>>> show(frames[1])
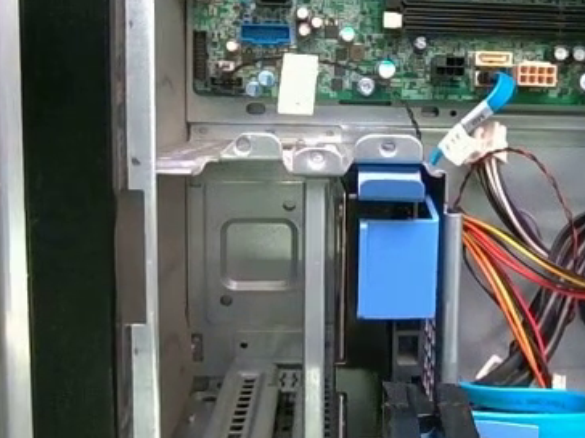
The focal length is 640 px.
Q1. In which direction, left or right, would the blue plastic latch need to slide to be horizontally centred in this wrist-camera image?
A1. left

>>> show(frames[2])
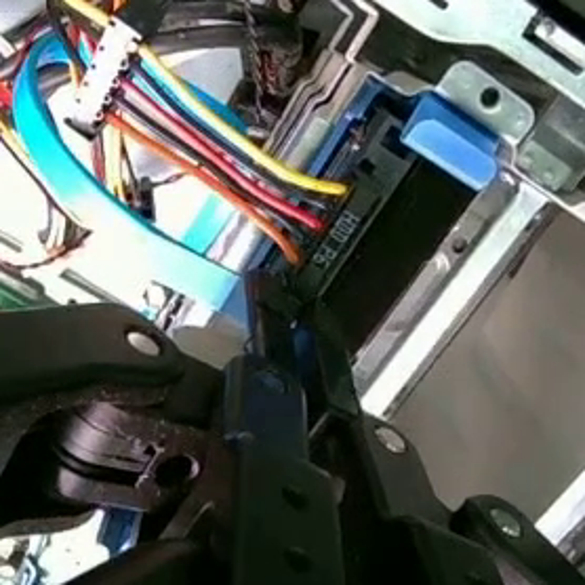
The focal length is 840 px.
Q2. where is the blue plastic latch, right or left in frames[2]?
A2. right

